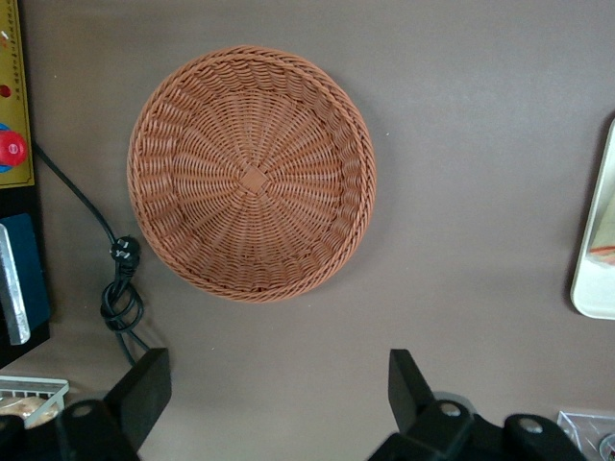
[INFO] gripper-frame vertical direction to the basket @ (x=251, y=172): Up.
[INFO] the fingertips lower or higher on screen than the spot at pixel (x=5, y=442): Higher.
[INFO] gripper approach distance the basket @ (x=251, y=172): 31.8 cm.
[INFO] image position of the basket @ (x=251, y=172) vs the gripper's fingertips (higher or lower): Higher.
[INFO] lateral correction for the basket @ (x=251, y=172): 5.9 cm left.
